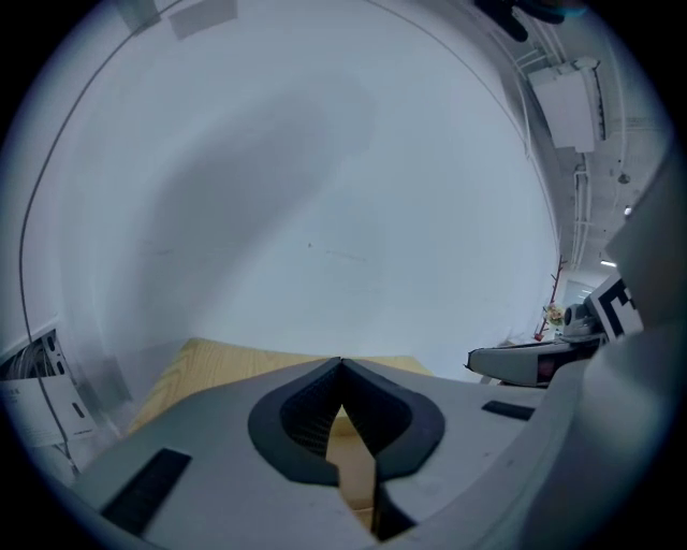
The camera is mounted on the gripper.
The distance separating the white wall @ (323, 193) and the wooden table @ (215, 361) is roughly 37.7 centimeters.
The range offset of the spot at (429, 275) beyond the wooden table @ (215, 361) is 18.4 centimeters.
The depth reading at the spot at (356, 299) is 36.0 centimeters.
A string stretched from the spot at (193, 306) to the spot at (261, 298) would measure 14.5 centimeters.
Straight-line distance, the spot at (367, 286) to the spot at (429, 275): 19.4 centimeters.
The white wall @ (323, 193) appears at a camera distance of 29.2 centimeters.
